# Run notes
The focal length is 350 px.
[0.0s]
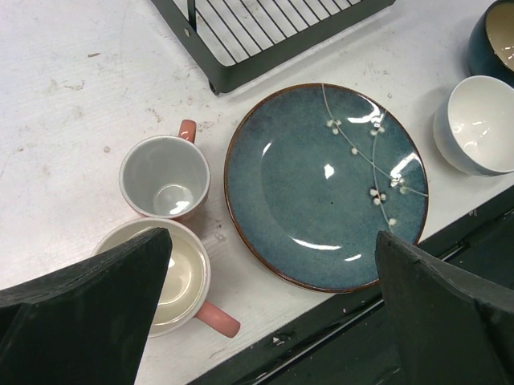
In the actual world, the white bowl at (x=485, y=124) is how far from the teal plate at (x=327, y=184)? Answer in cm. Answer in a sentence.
The straight-line distance between the white bowl at (x=485, y=124) and the teal plate at (x=327, y=184) is 23.0 centimetres.

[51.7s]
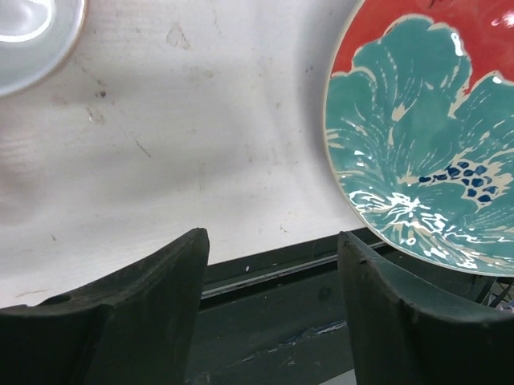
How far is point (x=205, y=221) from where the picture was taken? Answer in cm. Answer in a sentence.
Point (x=205, y=221) appears at a camera distance of 23.5 centimetres.

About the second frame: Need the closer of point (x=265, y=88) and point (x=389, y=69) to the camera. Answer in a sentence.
Of point (x=265, y=88) and point (x=389, y=69), the one in front from the camera's view is point (x=389, y=69).

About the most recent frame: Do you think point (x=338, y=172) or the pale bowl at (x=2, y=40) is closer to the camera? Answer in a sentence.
Between point (x=338, y=172) and the pale bowl at (x=2, y=40), the one closer to the camera is the pale bowl at (x=2, y=40).

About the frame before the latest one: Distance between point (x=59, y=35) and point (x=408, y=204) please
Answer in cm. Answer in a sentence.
The Euclidean distance from point (x=59, y=35) to point (x=408, y=204) measures 41.4 centimetres.

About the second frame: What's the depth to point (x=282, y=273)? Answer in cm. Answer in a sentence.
Relative to the camera, point (x=282, y=273) sits at a depth of 28.0 centimetres.

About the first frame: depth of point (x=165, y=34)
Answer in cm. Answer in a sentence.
Point (x=165, y=34) appears at a camera distance of 40.8 centimetres.

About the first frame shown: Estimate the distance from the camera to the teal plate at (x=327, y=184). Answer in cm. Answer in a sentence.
From where the picture was taken, the teal plate at (x=327, y=184) is about 35.6 centimetres away.

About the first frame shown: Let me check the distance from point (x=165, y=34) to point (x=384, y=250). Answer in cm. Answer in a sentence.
distance from point (x=165, y=34) to point (x=384, y=250) is roughly 37.7 centimetres

